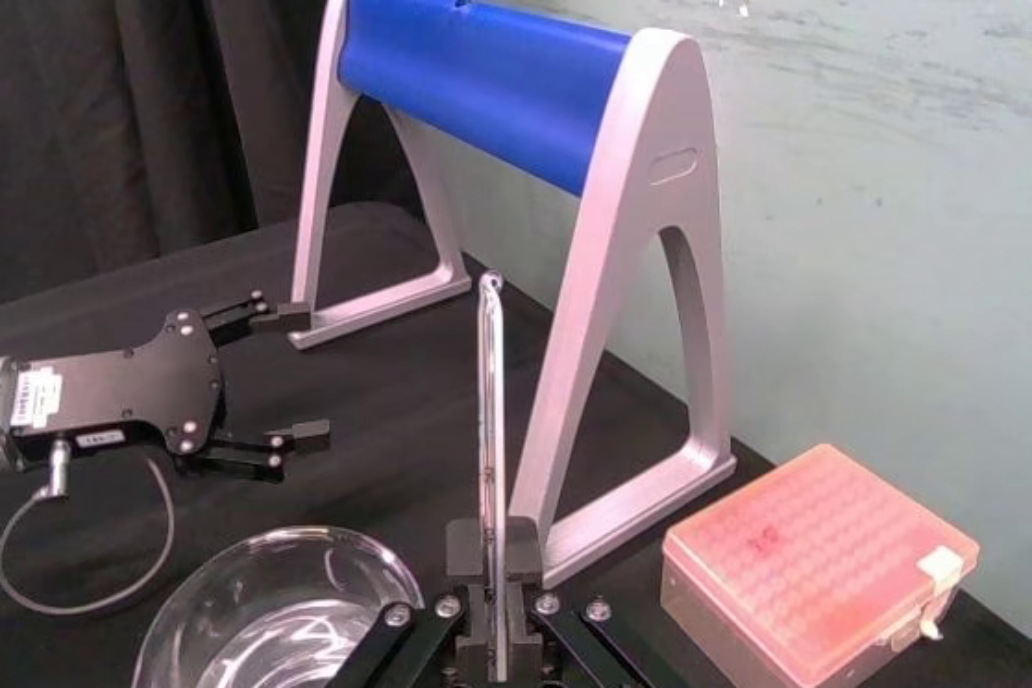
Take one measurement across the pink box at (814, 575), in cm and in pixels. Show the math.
Physical span ≈ 12.7 cm
Edge pixels: (701, 647), (923, 508)
Span in the image = √((923 - 701)² + (647 - 508)²) = 262 px
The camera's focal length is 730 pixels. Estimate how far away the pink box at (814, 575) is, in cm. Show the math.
Depth = focal length · physical span / span in the image = 730 · 12.7 / 262 = 35.4 cm
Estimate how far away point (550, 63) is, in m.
0.326
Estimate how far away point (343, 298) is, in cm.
65.5
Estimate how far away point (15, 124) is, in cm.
107.6
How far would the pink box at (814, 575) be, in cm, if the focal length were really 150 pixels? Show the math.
Depth = focal length · physical span / span in the image = 150 · 12.7 / 262 = 7.3 cm
